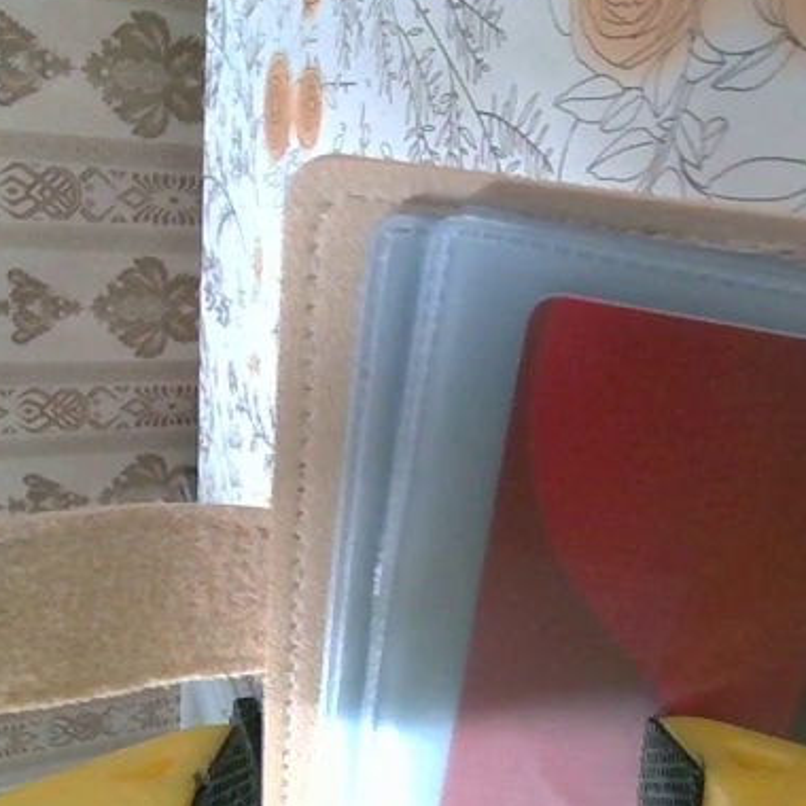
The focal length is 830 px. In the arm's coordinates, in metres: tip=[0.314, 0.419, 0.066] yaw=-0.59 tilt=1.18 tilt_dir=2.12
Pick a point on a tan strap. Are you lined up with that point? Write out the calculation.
Tan strap: pixel (34, 611)
Going straight down, the gripper lands at: (471, 753)
Offset right in the picture: about -0.012 m
Offset up in the picture: about 0.020 m
Picture right, in the arm's axes = (cos(yaw), sin(yaw)) = (cos(-0.59), sin(-0.59)) = (0.831, -0.556)
Picture up, in the arm's axes = (-sin(yaw), cos(yaw)) = (0.556, 0.831)
Move = offset right * picture right + offset up * picture up = -0.012 * (0.831, -0.556) + 0.020 * (0.556, 0.831) = (0.001, 0.023) m
Target = tip + move = (0.314, 0.419) + (0.001, 0.023) = (0.315, 0.442) m
Distance to move = sqrt(0.001^2 + 0.023^2) = 0.023 m
Lined up (within 0.02 m)? 0.023 >= 0.02, so no
